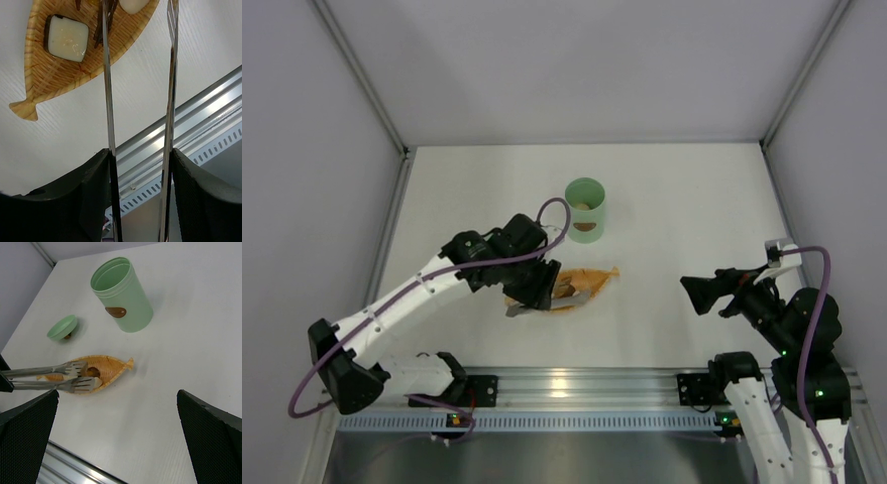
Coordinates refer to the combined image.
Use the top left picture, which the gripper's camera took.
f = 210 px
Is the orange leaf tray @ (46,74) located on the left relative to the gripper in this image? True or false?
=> true
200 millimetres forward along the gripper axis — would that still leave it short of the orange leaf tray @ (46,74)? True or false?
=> false
